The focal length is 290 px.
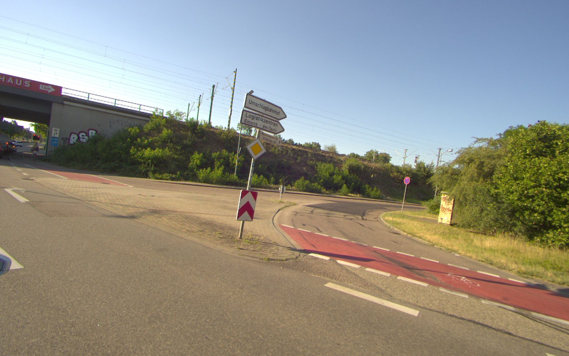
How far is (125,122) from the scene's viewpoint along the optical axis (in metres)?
34.6

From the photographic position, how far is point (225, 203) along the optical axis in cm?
1525

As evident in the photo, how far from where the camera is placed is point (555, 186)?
11.7 meters

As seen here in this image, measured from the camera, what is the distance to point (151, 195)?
46.7ft

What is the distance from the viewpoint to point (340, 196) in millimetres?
34567

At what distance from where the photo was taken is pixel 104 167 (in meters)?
25.8

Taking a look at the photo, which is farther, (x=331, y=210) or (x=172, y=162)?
(x=172, y=162)

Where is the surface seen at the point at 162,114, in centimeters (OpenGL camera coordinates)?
(-1501, 834, -3574)

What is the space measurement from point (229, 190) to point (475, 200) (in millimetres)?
17159

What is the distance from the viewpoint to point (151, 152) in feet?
91.0

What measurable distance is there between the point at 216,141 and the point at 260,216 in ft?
85.4

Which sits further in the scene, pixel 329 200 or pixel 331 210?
pixel 329 200

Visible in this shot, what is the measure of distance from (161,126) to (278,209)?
2432 centimetres

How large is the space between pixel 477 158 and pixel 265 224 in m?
12.0

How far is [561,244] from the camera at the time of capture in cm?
1156

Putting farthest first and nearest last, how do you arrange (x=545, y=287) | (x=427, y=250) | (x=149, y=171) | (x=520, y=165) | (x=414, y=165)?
(x=414, y=165) > (x=149, y=171) > (x=520, y=165) > (x=427, y=250) > (x=545, y=287)

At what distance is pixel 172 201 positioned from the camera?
43.4 feet

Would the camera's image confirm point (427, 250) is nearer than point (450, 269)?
No

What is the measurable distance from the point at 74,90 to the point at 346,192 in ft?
107

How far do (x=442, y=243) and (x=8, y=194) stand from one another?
1567 cm

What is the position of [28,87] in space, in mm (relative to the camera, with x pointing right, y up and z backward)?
(-26260, 9616, -29879)

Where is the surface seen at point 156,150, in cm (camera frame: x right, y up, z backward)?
(-1237, 325, -2790)

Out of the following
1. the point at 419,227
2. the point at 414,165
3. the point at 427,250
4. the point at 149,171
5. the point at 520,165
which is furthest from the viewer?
the point at 414,165
